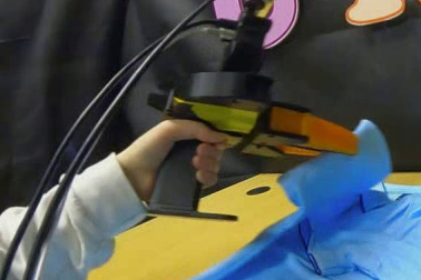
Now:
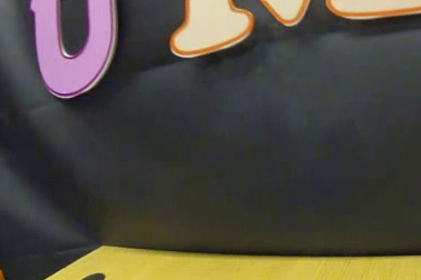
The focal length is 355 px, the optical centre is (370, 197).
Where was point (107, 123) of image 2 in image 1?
[287, 71]
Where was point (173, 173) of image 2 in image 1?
[342, 107]
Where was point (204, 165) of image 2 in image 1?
[368, 100]
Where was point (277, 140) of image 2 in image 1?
out of view
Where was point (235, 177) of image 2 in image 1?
[391, 109]
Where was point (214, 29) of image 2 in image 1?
[377, 7]
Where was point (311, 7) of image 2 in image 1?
out of view
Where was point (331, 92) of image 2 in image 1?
out of view
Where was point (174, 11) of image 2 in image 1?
out of view
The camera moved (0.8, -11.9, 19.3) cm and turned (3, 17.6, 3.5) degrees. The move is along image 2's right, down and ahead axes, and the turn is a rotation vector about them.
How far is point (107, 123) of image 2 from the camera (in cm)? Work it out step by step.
In image 1: (287, 71)
Lens distortion: too large to triangulate
Depth by eye ≈ 41.9 cm
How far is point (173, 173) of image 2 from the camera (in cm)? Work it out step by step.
In image 1: (342, 107)
Lens distortion: too large to triangulate
Depth by eye ≈ 44.9 cm
